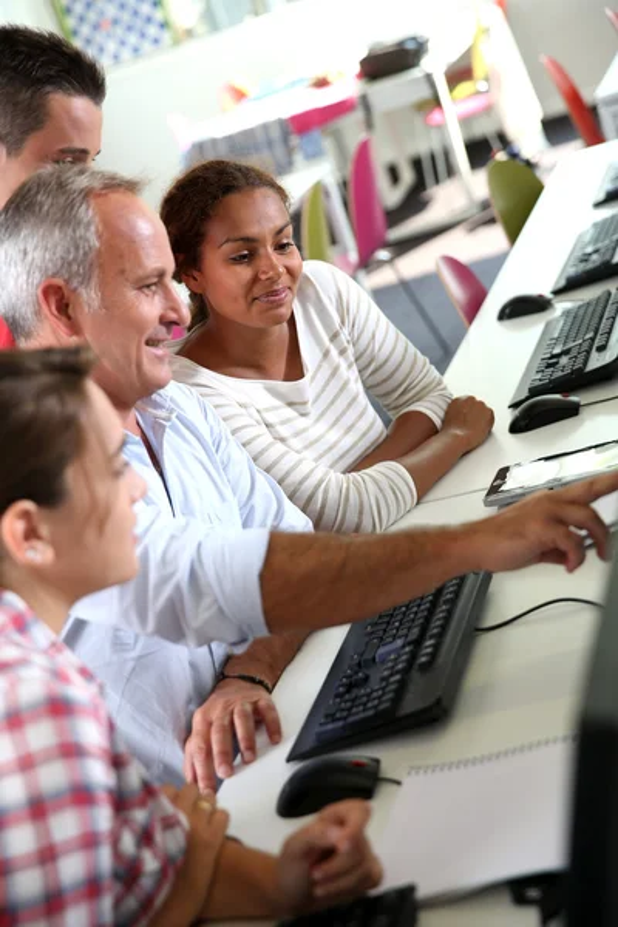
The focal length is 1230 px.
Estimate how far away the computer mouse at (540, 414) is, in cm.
203.3
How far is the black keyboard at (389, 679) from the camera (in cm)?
137.8
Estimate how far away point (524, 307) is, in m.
2.703
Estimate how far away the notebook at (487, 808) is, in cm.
107.2
